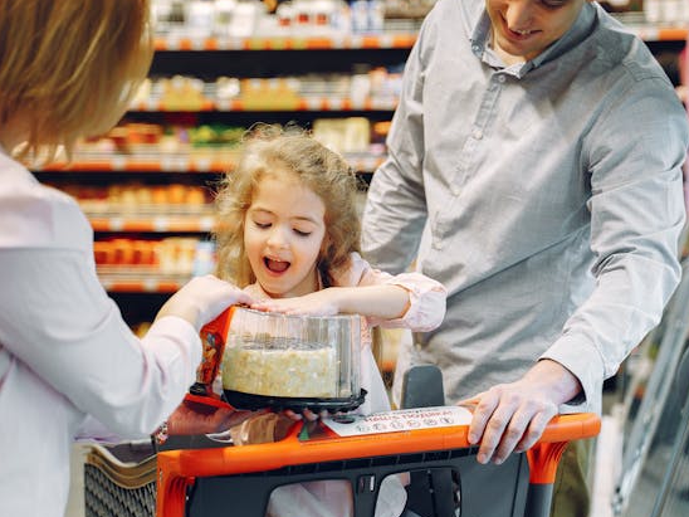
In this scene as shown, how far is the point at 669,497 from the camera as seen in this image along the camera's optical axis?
2730 millimetres

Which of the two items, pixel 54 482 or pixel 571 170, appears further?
pixel 571 170

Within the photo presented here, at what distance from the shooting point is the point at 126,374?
1240 mm

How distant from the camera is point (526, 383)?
1.67 metres

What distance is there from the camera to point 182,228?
6.38 meters

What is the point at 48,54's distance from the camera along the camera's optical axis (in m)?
1.18

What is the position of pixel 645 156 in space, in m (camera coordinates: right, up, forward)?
(0.62, 0.21, 1.99)

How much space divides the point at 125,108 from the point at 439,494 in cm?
98

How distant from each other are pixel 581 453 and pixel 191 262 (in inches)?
177

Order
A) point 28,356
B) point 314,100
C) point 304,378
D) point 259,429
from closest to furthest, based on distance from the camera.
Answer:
point 28,356
point 304,378
point 259,429
point 314,100

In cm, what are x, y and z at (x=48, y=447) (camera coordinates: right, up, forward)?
(-38, -24, 126)

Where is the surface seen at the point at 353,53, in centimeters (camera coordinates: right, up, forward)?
(6, 135, 639)

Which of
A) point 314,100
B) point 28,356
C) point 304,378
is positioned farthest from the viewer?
point 314,100

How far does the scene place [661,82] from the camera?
6.86ft

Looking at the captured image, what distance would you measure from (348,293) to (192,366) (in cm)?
59

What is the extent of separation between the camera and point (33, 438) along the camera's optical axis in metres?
1.24

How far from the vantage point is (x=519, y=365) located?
219 centimetres

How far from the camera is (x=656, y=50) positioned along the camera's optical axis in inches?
238

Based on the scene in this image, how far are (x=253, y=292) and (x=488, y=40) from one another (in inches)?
32.3

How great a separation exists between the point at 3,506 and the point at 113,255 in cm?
534

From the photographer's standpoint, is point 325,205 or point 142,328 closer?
point 325,205

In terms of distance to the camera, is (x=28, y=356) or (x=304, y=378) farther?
(x=304, y=378)

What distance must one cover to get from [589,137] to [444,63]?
442mm
